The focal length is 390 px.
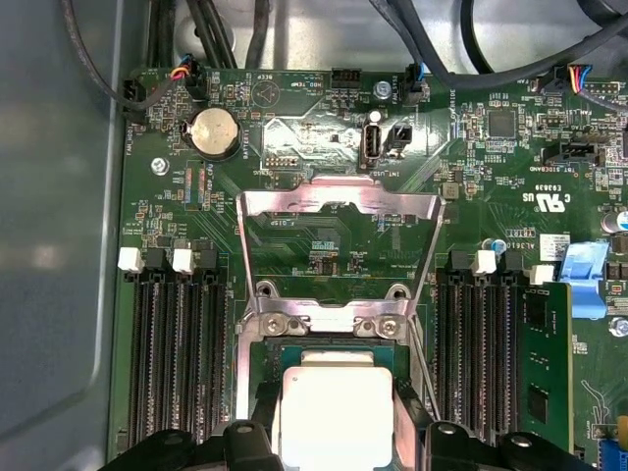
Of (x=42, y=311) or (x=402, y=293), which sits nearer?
(x=42, y=311)

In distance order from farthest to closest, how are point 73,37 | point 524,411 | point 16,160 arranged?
point 524,411, point 73,37, point 16,160

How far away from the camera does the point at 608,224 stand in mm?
161

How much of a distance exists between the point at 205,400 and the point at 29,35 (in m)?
0.139

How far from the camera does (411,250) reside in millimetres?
163

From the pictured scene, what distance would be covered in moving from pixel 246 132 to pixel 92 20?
0.069 meters

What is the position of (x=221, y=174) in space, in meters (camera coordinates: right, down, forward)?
(-0.039, -0.028, 0.166)

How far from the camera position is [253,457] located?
8.8 centimetres

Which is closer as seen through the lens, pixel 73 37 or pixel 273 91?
pixel 73 37

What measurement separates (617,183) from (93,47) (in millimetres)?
220

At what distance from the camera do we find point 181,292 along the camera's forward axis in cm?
15.9

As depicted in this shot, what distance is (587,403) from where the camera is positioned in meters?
0.159

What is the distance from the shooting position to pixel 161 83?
151 mm

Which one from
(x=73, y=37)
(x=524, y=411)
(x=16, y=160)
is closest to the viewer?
(x=16, y=160)

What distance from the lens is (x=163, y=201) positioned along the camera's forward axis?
6.49 inches

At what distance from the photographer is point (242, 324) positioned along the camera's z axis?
15.8cm

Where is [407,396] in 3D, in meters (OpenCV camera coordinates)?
(0.034, 0.056, 0.138)

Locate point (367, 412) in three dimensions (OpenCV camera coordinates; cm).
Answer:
(2.0, 6.3, 14.1)

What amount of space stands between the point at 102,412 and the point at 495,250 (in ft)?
0.564

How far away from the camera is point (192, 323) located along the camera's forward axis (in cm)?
15.9

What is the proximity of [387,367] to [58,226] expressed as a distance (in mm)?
128

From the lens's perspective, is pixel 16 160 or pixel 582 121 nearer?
pixel 16 160

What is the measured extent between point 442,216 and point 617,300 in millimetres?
82
